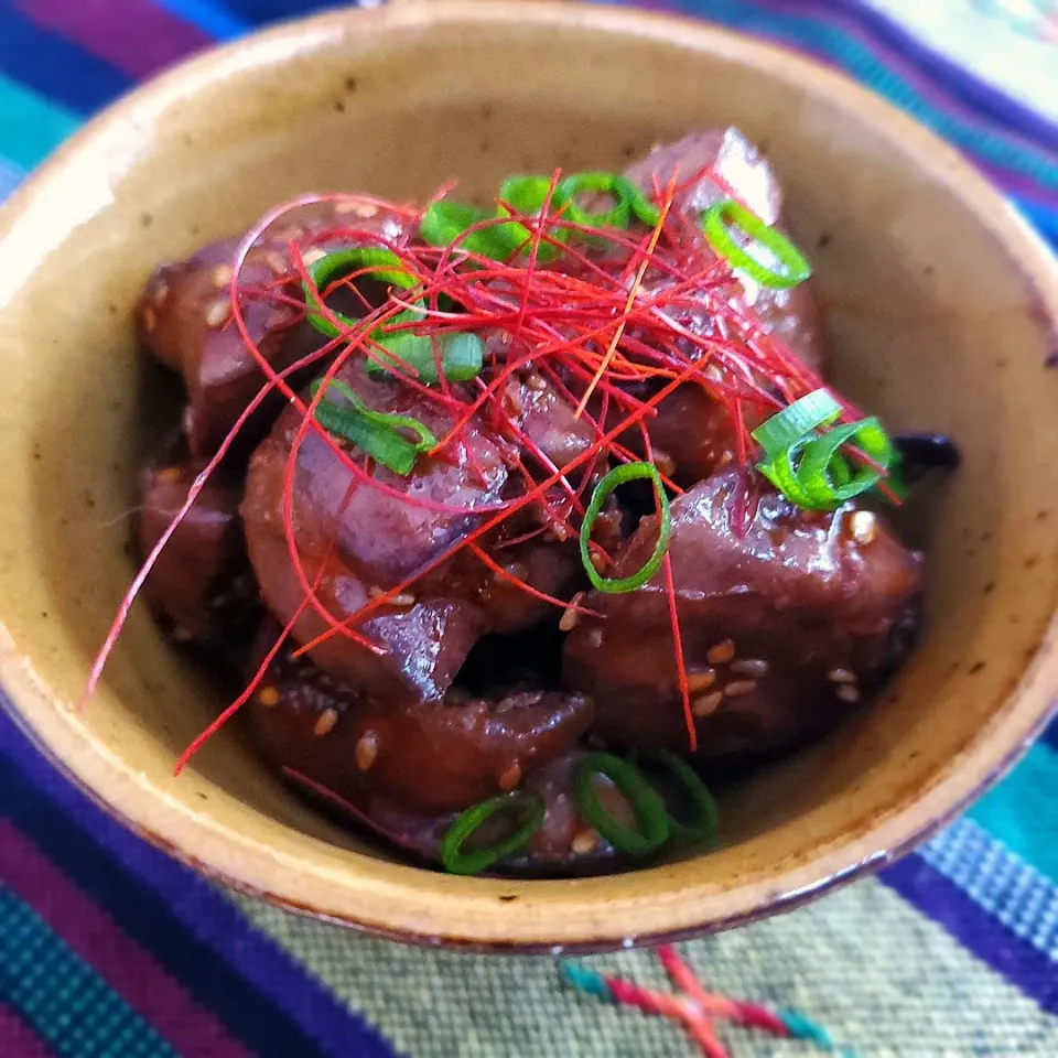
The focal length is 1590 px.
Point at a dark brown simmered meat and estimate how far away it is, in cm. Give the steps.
Pixel: (748, 622)
Opposite edges: (567, 684), (920, 559)
Size in pixels = √((920 - 567)² + (684 - 559)²) = 374 px
Actual size ≈ 3.5 cm
Depth = focal length · actual size / size in pixels = 1590 · 3.5 / 374 = 14.9 cm
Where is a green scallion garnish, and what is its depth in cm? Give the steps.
Pixel: (820, 453)
Opposite edges: (753, 438), (889, 465)
Size in pixels = √((889 - 753)² + (465 - 438)²) = 139 px
Actual size ≈ 1.3 cm
Depth = focal length · actual size / size in pixels = 1590 · 1.3 / 139 = 14.9 cm
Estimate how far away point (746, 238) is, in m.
0.162
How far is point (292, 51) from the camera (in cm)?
17.0
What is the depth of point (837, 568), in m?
0.146
